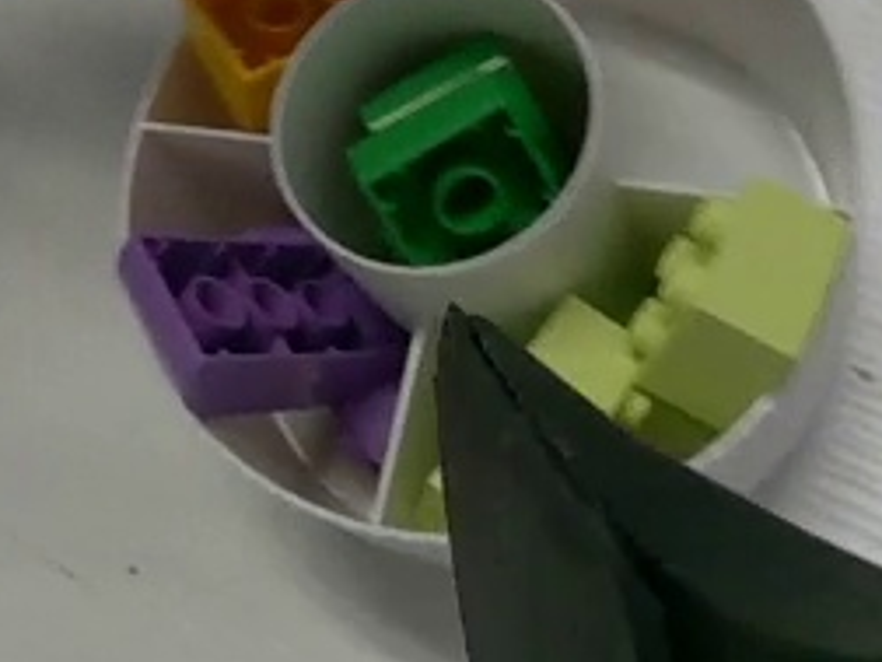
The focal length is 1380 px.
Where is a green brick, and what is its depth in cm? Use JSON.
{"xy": [750, 274], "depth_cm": 23.2}
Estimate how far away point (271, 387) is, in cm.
27.1
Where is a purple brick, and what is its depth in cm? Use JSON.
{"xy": [253, 320], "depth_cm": 27.6}
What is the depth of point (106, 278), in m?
0.404
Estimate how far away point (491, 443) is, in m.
0.126
